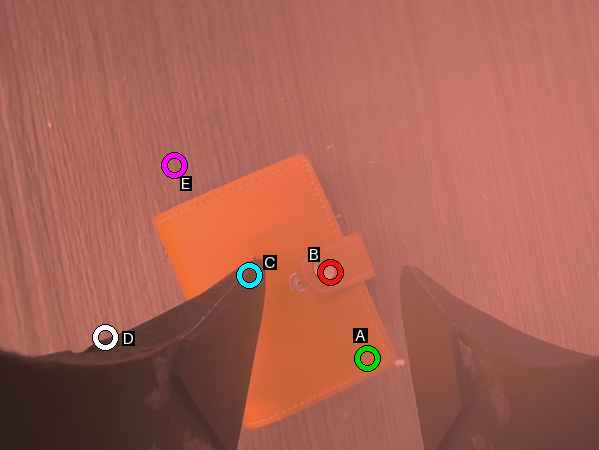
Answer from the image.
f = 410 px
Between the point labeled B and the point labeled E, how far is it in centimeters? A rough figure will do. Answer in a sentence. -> It's about 9 cm.
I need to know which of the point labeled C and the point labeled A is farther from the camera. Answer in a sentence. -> The point labeled A is further away.
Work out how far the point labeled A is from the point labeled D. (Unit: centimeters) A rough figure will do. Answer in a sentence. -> I get 12 cm.
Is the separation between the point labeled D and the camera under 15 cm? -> no
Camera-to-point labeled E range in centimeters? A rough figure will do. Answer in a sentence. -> The camera is 20 cm from the point labeled E.
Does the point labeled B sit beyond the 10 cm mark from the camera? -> yes
